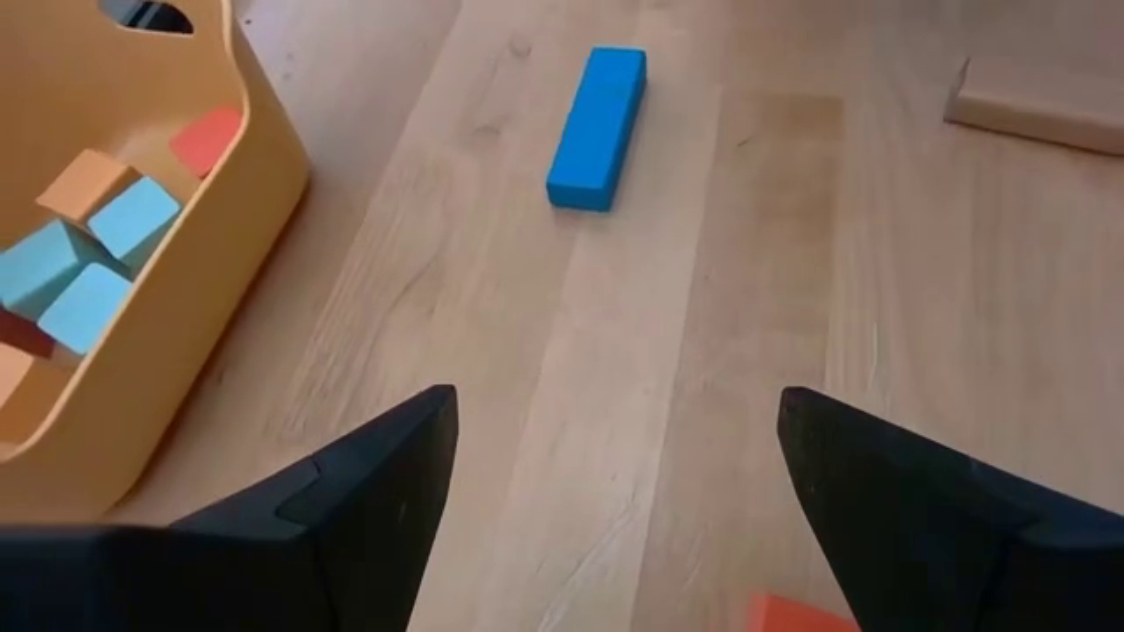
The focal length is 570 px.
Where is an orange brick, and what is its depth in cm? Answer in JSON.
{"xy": [95, 176], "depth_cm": 23.3}
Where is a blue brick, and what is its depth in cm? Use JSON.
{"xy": [587, 165], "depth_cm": 22.0}
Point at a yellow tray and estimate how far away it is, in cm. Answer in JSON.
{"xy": [111, 85], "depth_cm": 25.8}
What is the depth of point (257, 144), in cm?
21.2
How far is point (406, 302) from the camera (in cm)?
22.3
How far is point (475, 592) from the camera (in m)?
0.175
